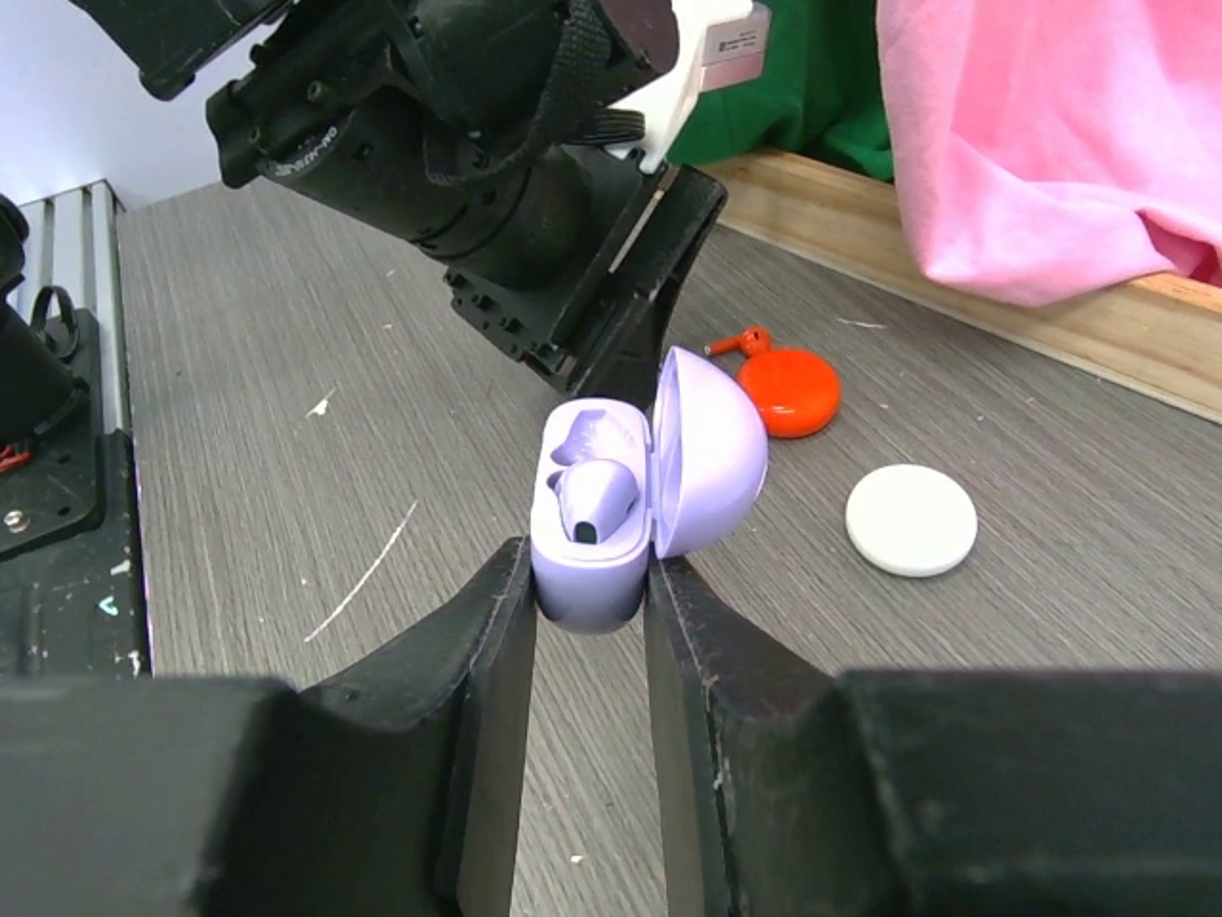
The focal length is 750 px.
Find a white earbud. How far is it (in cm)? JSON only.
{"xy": [596, 491], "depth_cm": 12.3}
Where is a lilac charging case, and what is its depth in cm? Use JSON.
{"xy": [697, 463], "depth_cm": 11.7}
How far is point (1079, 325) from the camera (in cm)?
34.2
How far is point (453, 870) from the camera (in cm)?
6.9
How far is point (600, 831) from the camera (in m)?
0.25
